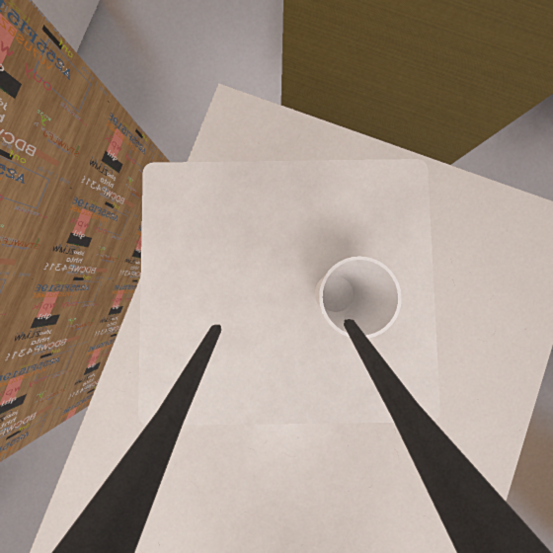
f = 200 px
> How far is the cup located at (359, 295) from where the picture was taken?
about 0.238 m
> what is distance of the point at (551, 180) to the camera
about 1.038 m
> From where this photo was taken, how far away is the point at (337, 141)?
about 0.267 m
> I'd like the distance from the camera to the point at (4, 516).
about 0.961 m
